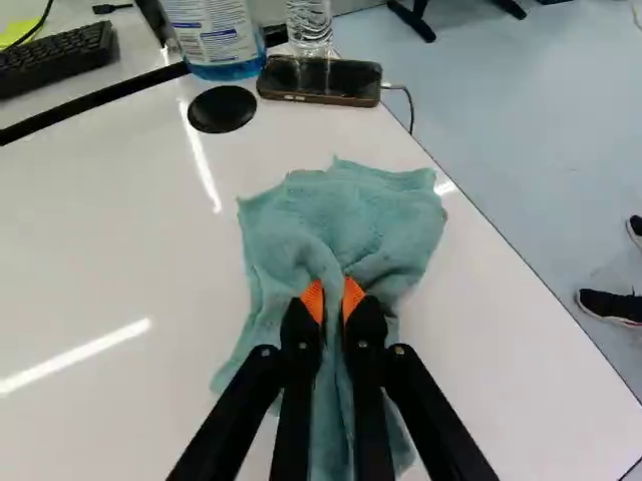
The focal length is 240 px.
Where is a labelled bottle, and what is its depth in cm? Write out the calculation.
Pixel: (211, 31)
Endpoints: (178, 40), (262, 40)
Apparent size = 262 - 178 = 84 px
Physical size ~ 10.2 cm
Distance from the camera = focal length * physical size / apparent size = 240 * 10.2 / 84 = 29.1 cm
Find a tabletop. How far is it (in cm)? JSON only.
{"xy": [89, 242], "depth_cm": 23.7}
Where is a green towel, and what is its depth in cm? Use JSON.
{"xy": [347, 224], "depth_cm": 17.0}
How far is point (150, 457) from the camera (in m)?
0.167
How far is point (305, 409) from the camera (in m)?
0.096
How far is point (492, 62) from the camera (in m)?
1.616
